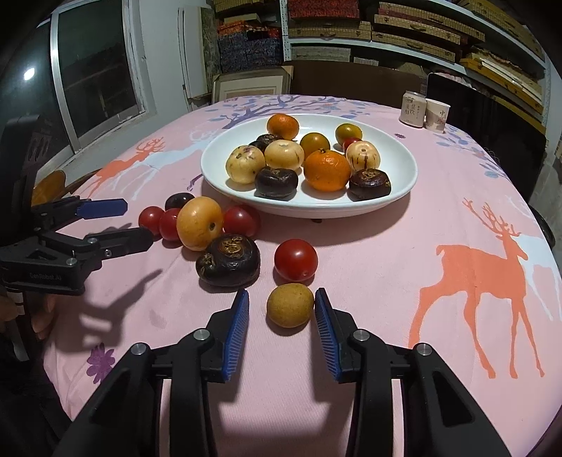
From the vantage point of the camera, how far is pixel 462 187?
229 millimetres

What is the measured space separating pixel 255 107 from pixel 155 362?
61.2 centimetres

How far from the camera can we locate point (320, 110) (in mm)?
474

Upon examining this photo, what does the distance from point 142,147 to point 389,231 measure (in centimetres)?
49.0

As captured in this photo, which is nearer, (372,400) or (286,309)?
(372,400)

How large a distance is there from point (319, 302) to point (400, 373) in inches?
2.22

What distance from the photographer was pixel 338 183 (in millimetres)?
194

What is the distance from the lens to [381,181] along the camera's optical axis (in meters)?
0.183

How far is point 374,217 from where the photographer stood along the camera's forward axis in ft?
0.636

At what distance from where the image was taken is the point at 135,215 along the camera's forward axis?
0.714 ft

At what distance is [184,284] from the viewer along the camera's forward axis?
153 millimetres

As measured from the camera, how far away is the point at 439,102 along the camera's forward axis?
37.1cm

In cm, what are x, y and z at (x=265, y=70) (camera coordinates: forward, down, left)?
(116.7, -117.6, 12.4)

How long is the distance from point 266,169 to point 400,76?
52.85 inches

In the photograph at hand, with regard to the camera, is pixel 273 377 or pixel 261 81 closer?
pixel 273 377

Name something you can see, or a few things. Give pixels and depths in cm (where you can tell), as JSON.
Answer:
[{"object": "small tan fruit", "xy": [290, 305], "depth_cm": 11.7}, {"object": "window", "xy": [94, 66]}, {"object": "paper cup", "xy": [436, 115], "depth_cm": 37.4}, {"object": "can", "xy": [413, 108], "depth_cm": 38.8}, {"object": "plate", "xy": [400, 175], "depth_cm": 21.0}, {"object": "red tomato", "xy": [296, 260], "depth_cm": 13.9}]

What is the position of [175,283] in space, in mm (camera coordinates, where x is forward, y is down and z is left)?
(153, 35, 84)

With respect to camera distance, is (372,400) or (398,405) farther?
(398,405)
